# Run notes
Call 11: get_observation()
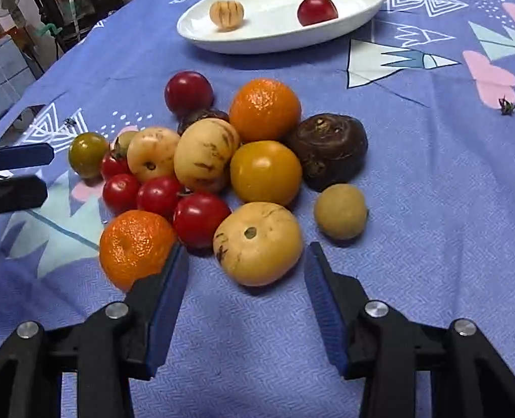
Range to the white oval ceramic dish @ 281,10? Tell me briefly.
0.340 metres.
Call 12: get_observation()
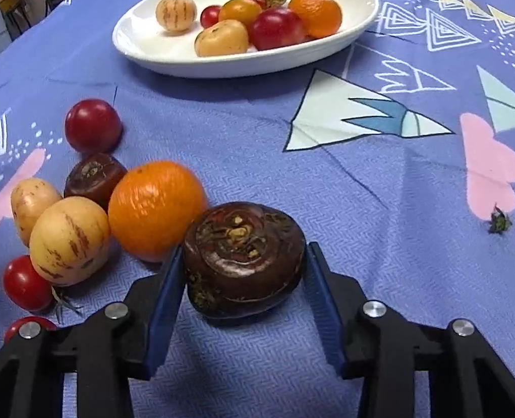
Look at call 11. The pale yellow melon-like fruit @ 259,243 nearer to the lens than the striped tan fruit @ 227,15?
yep
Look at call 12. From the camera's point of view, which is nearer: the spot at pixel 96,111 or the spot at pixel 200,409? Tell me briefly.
The spot at pixel 200,409, by the look of it.
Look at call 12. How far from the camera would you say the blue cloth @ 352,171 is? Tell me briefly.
0.160 metres or so.
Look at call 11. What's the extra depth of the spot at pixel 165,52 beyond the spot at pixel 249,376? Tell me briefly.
Estimated 0.221 metres.
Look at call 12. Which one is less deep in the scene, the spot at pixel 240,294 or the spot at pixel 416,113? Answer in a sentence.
It looks like the spot at pixel 240,294 is nearer.
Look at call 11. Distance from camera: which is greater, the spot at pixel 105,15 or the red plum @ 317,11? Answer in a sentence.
The farther one is the spot at pixel 105,15.
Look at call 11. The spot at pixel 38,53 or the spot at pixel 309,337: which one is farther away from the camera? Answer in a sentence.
The spot at pixel 38,53 is further.
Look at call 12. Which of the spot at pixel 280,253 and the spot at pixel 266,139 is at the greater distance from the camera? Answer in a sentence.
The farther one is the spot at pixel 266,139.
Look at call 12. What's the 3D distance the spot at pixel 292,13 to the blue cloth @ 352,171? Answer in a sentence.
The distance is about 0.127 metres.
